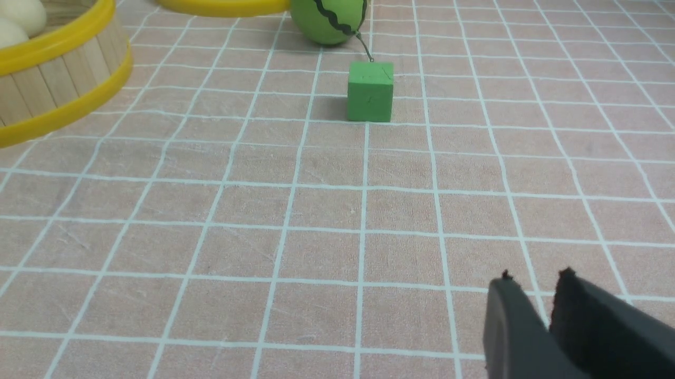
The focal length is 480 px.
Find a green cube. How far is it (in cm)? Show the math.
Position in the image: (371, 74)
Endpoints: (369, 121), (371, 63)
Size in the image = √((371 - 369)² + (121 - 63)²) = 58 px
Real size ≈ 4.8 cm
Distance = focal length · real size / size in the image = 480 · 4.8 / 58 = 39.7 cm
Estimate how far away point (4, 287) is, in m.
0.27
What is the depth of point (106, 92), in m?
0.40
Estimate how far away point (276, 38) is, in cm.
50.0
